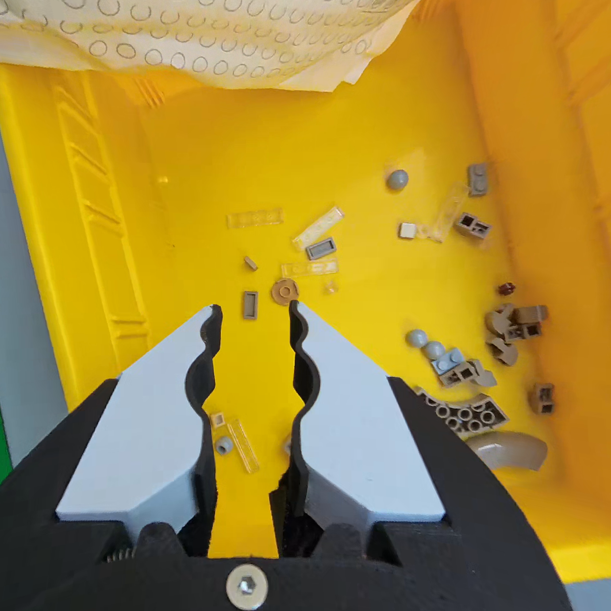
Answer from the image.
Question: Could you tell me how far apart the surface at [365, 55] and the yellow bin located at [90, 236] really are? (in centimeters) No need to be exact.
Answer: 17 cm

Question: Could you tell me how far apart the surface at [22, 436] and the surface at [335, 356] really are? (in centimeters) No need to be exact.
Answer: 23 cm

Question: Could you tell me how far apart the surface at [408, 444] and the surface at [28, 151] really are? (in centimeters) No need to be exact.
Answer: 14 cm

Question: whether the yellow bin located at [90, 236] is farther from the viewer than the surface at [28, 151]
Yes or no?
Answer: yes

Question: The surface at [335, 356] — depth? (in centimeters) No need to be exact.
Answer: 10 cm

